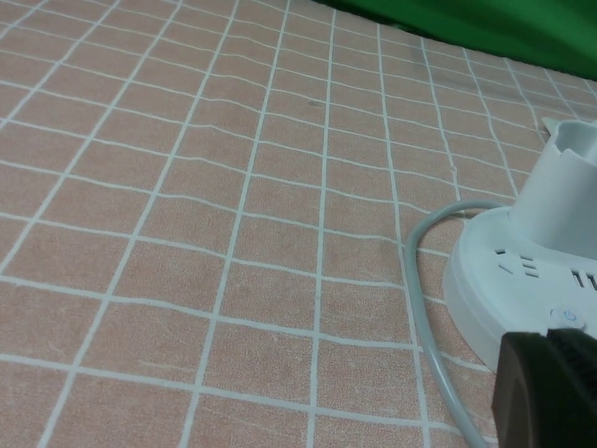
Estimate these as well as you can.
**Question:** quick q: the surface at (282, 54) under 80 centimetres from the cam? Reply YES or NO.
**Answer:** YES.

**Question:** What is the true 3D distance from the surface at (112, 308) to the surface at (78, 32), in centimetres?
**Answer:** It comes to 31.4 centimetres.

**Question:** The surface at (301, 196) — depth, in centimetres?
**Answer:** 36.3 centimetres.

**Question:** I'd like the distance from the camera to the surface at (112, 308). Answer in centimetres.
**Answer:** I'd estimate 26.9 centimetres.

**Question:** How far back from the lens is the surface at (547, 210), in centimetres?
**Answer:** Approximately 30.1 centimetres.

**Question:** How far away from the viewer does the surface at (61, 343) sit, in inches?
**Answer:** The depth is 9.9 inches.

